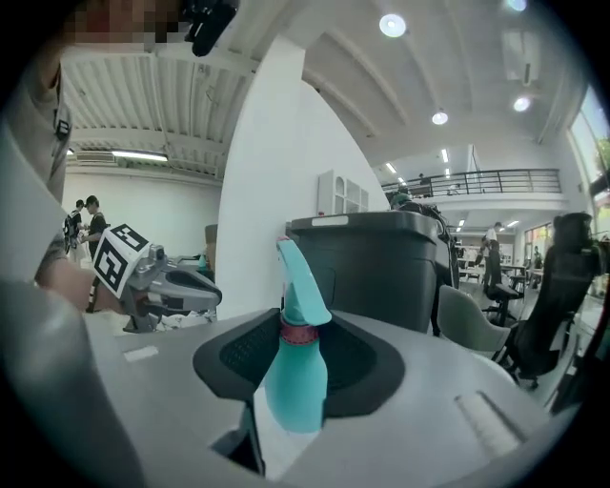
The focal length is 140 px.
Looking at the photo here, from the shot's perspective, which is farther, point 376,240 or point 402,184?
point 402,184

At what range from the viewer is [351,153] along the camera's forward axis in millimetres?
2206

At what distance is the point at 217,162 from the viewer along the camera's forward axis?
7.709 feet

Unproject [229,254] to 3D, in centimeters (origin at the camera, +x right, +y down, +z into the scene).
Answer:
(-24.2, 4.7, 43.4)

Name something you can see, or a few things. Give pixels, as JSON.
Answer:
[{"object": "bottle", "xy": [297, 376]}]

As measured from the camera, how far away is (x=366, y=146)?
15.722 ft

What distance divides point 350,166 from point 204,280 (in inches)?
98.00

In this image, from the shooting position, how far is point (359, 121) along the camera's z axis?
4182 mm

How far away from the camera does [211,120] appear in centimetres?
149.6

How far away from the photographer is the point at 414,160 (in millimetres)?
4143

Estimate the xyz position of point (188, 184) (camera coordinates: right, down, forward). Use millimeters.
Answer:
(-2993, -1447, 2993)

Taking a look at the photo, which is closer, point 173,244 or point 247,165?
point 247,165

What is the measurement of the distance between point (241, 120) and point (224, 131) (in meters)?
2.090

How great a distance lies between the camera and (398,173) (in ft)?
16.078

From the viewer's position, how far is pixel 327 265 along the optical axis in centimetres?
46.5

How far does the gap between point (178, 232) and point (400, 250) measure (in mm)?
4269

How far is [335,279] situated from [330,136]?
89.26 inches

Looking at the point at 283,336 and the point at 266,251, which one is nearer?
the point at 283,336
